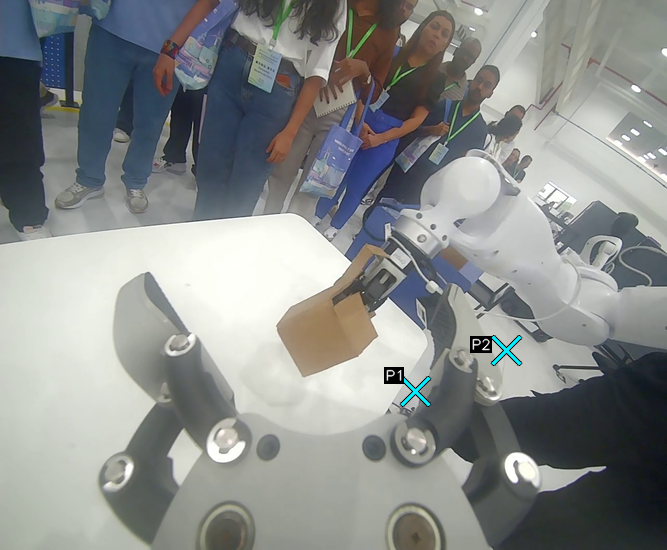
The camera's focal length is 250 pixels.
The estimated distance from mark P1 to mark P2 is 1492 mm.
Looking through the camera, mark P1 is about 1429 mm away.
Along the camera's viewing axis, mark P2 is 2305 mm out.
